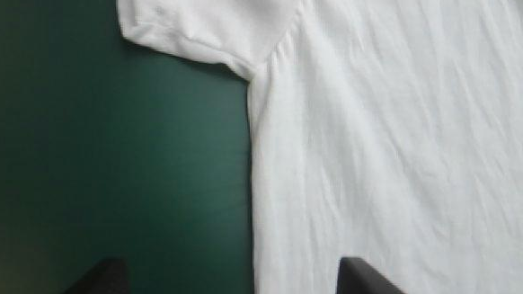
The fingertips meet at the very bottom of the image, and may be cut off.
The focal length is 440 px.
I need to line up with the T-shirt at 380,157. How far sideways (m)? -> right 0.06
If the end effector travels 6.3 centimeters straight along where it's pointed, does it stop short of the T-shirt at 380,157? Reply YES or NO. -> YES.
